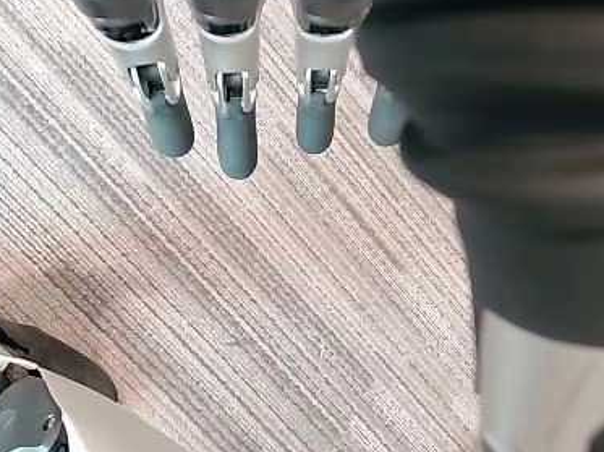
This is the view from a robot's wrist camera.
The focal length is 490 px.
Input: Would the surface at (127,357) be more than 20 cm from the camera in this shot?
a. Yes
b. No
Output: a
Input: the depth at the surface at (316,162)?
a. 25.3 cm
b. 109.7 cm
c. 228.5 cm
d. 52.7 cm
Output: d
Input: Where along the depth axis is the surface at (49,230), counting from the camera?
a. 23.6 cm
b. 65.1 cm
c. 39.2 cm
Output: c
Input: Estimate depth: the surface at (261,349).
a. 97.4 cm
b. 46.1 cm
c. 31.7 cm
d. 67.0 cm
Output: b
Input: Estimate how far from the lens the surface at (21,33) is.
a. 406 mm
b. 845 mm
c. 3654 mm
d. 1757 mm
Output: a
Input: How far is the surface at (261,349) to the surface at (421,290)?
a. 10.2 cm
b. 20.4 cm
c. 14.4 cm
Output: b
